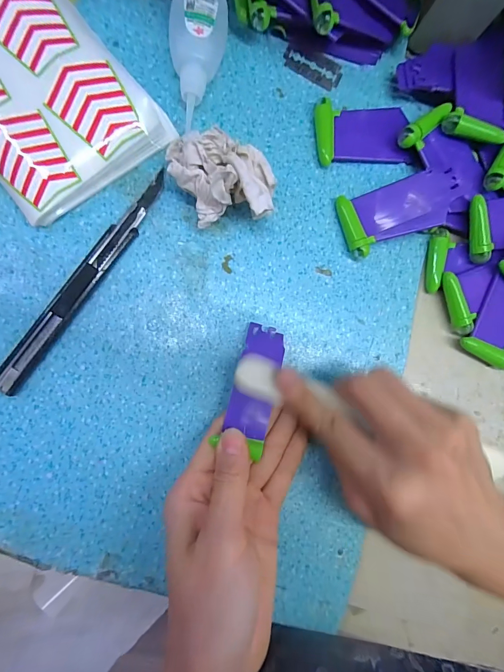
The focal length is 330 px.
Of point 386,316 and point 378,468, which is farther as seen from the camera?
point 386,316

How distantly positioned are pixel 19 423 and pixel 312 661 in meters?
0.303

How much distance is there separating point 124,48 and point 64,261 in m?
0.146

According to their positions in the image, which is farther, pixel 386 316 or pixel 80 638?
pixel 80 638

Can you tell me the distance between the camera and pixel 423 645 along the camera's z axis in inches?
8.85

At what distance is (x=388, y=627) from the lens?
22.4cm

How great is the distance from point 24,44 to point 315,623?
1.278 ft

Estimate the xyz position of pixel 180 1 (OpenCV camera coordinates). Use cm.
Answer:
(-4.4, -20.5, 20.4)

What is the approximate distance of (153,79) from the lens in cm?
22.0

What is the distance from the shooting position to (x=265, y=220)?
22.6cm

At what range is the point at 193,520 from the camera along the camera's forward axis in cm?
17.1

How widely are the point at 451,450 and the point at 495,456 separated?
0.078 m

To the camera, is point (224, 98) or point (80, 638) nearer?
point (224, 98)

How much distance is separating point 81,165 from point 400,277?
0.218 metres

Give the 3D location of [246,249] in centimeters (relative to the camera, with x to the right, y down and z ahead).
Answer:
(-0.4, -5.8, 22.4)

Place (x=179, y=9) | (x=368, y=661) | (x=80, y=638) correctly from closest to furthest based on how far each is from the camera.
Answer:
(x=179, y=9) → (x=368, y=661) → (x=80, y=638)

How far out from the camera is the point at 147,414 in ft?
0.692

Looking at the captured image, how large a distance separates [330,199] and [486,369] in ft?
0.548

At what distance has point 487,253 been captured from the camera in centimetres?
22.9

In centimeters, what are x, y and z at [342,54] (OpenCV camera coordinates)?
(6.5, -20.2, 23.8)

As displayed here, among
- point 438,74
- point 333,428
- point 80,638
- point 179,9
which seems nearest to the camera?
point 333,428

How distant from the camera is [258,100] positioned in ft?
0.752

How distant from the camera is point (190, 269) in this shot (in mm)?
219
